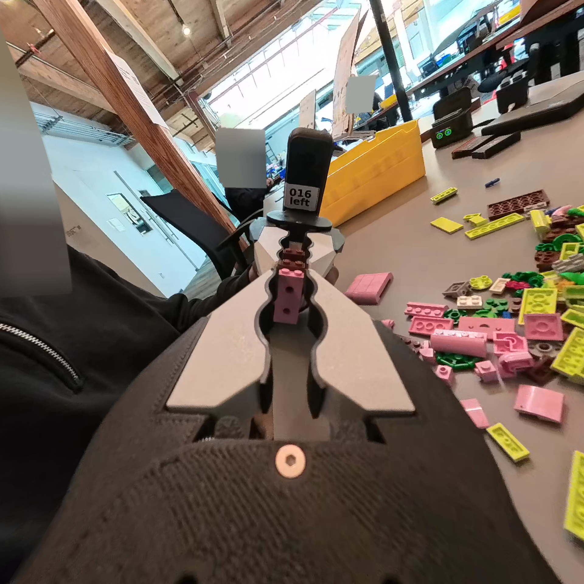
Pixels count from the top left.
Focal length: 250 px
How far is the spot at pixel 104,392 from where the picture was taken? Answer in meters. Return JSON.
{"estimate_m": 0.23}
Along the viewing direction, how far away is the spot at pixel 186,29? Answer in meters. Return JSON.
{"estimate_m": 3.90}
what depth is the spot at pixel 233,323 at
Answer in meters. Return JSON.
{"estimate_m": 0.09}
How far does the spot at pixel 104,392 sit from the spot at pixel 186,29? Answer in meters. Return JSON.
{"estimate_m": 5.84}
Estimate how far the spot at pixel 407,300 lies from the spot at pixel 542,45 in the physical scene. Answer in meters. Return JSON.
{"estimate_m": 2.53}
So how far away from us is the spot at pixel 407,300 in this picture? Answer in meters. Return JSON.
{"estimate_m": 0.25}
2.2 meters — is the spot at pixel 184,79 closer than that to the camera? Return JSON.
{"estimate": false}
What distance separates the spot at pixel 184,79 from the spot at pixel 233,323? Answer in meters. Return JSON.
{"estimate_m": 6.63}
